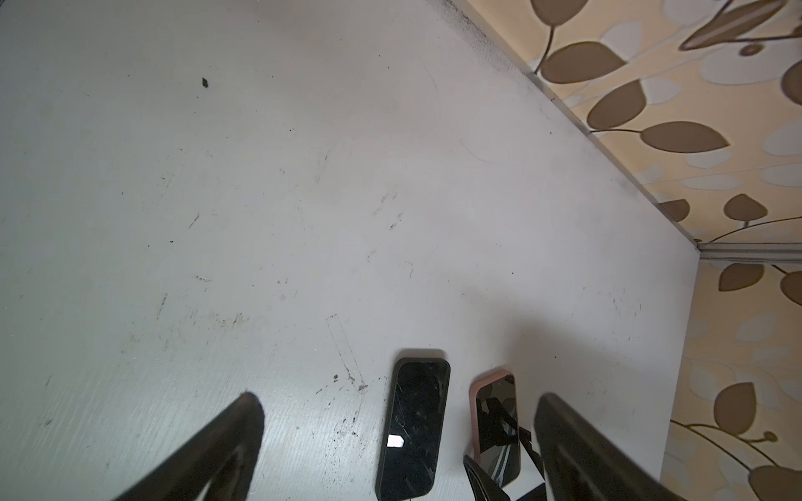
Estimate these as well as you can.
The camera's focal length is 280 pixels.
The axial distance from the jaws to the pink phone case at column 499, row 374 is 215 mm.
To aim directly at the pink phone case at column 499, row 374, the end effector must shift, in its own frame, down.
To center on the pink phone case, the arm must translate right.
